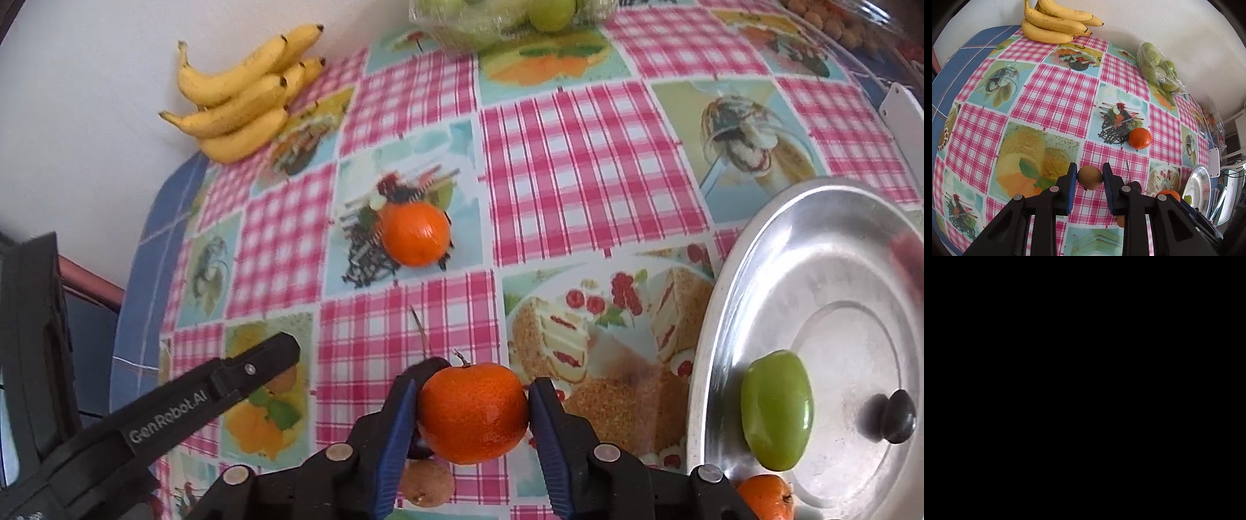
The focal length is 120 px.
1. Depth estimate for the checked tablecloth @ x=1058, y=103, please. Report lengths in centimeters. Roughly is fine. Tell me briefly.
18 centimetres or so.
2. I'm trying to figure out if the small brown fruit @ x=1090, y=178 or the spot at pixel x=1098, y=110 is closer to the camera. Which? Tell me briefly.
I'd say the small brown fruit @ x=1090, y=178.
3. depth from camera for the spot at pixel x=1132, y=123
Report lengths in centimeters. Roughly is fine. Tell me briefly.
It's 21 centimetres away.
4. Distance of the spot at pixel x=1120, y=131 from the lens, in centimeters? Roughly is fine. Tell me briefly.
Depth: 20 centimetres.
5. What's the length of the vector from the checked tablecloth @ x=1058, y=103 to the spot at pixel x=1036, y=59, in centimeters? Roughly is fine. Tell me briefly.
Best guess: 12 centimetres.
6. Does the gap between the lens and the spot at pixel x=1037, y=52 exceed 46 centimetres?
No
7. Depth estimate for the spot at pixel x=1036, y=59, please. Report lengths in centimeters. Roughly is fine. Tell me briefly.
It's about 20 centimetres away.
